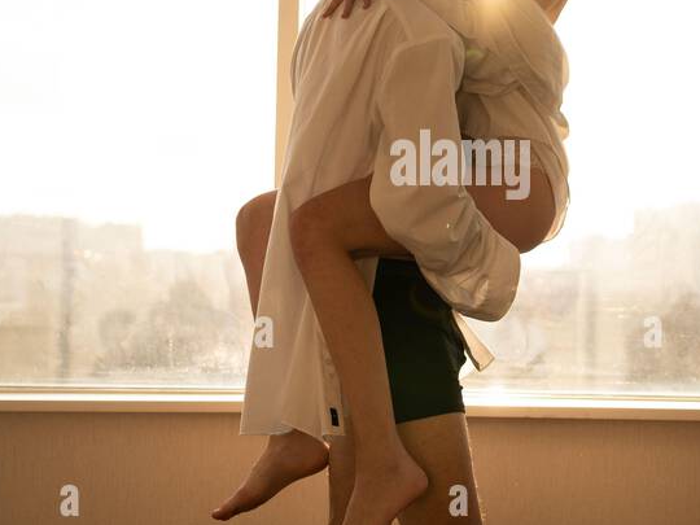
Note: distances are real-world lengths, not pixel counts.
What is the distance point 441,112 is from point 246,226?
16.3 inches

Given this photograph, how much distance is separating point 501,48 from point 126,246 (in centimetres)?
105

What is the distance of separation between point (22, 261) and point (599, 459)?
1177mm

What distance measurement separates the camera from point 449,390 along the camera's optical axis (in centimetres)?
148

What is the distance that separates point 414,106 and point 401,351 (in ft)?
1.04

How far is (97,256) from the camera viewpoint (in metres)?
2.30

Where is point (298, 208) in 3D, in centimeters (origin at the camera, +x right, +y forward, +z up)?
(-6, 148, 7)

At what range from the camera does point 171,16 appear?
90.8 inches

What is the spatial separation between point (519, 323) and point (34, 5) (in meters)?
1.15

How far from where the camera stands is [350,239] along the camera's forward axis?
4.78 feet

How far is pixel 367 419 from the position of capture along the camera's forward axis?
1.40 metres

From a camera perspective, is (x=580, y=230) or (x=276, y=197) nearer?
(x=276, y=197)

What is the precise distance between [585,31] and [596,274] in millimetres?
469

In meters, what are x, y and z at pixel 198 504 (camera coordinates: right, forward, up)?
(-0.27, 2.13, -0.44)

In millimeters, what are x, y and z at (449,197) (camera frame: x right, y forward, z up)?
(122, 1385, 79)

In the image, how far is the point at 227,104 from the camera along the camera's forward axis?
2295 mm

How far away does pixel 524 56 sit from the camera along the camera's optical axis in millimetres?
1501

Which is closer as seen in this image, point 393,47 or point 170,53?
point 393,47

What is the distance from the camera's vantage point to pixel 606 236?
2.15 meters

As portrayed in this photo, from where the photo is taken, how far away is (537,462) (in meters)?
2.03

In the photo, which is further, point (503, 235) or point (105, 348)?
point (105, 348)
